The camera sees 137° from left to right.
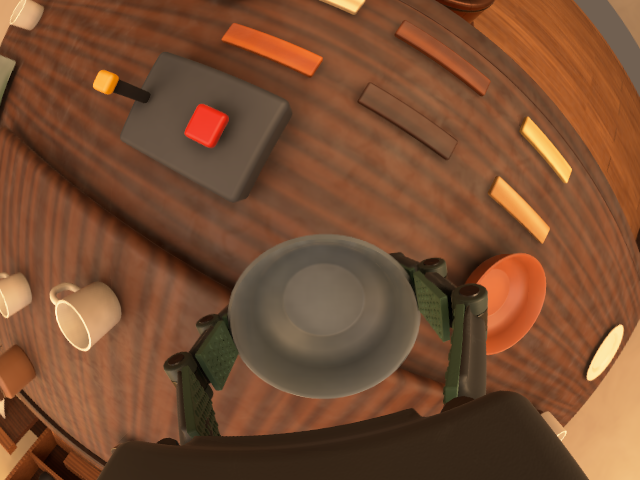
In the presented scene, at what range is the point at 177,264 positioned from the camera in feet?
0.955

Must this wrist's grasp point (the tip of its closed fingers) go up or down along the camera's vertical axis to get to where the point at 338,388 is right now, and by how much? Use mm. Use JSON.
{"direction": "down", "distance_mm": 61}

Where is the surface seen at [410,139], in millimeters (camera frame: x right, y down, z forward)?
(108, -120, 292)

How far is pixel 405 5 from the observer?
9.73 inches

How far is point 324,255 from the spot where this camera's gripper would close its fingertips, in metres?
0.027

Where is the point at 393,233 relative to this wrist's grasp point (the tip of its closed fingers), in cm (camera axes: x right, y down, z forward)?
(8.9, -4.4, 15.2)

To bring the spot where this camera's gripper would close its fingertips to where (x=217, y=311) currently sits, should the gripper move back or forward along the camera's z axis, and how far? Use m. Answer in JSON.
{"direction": "forward", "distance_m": 0.126}

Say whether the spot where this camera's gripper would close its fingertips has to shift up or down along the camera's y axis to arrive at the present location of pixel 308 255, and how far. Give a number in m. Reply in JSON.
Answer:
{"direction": "up", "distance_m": 0.027}

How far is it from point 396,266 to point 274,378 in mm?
103

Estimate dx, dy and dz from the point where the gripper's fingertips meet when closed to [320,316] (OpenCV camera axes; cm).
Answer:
(0.0, 1.7, 1.6)

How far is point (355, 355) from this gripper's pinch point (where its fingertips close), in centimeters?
5.2

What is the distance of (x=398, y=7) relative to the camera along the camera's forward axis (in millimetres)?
248

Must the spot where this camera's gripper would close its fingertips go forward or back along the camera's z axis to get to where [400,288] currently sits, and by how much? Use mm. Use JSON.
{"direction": "back", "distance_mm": 19}

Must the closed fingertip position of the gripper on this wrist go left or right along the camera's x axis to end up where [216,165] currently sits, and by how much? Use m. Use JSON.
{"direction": "left", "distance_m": 0.105}

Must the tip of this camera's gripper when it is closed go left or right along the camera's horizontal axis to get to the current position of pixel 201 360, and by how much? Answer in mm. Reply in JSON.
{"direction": "left", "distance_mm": 56}

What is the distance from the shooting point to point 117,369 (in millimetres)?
323

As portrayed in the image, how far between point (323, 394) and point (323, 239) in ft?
0.340

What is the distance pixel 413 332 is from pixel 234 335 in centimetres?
10.4

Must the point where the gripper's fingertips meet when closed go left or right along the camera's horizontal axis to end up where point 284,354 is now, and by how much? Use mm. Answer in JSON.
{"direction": "left", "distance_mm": 25}

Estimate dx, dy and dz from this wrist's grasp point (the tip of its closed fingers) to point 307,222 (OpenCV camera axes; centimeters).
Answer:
(-1.5, -5.7, 14.8)
